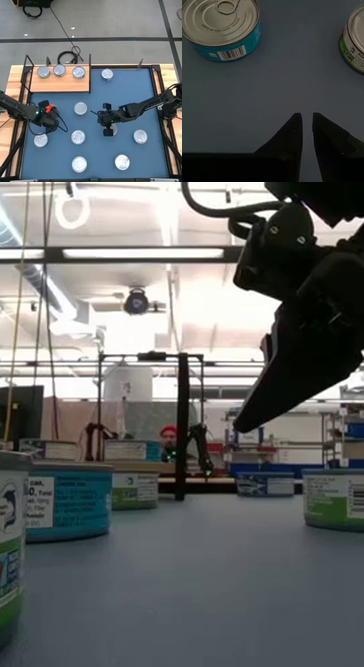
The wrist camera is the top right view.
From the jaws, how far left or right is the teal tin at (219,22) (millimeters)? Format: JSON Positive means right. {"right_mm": -86}
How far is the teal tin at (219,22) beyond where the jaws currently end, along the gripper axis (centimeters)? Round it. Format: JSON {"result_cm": 9}
